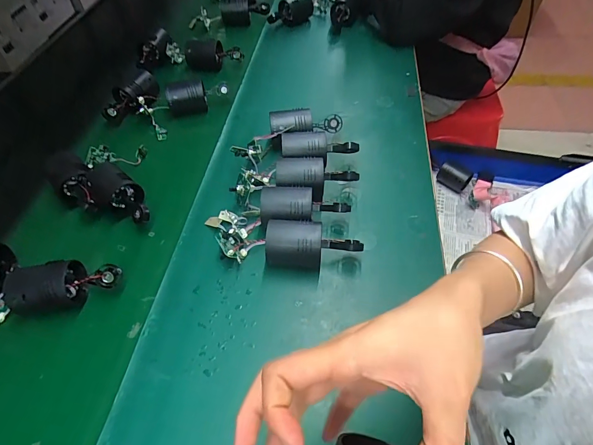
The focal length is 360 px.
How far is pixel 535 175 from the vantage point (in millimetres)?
868

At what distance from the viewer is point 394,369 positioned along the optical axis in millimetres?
182

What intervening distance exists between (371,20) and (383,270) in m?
0.663

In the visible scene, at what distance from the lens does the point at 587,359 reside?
21.6 centimetres

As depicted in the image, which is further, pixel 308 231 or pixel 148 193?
pixel 148 193

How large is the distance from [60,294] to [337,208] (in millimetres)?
343

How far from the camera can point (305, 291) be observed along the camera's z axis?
0.429m

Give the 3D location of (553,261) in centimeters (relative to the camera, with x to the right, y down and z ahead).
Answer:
(20.9, 3.1, 29.0)

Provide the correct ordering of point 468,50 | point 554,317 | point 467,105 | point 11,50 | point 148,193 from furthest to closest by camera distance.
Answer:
point 467,105
point 468,50
point 11,50
point 148,193
point 554,317

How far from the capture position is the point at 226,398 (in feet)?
1.175

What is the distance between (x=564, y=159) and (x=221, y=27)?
2.935 ft

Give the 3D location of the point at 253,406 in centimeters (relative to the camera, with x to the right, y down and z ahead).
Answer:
(-2.4, 10.6, 20.6)

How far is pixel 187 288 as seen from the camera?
43.5cm

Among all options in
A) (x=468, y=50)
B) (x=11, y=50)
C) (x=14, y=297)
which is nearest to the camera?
(x=14, y=297)

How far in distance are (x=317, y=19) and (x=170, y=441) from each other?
0.958m

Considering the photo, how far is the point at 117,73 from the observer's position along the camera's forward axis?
1.102 meters

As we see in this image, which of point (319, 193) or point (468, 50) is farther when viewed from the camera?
point (468, 50)

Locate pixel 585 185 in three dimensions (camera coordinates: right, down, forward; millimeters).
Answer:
(217, -28, 268)

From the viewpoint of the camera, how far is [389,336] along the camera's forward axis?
0.620ft

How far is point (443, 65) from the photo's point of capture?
95.8cm

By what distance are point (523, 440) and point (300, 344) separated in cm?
20.9

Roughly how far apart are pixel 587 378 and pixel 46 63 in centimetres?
118.3

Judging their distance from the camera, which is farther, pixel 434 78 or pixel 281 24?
pixel 434 78
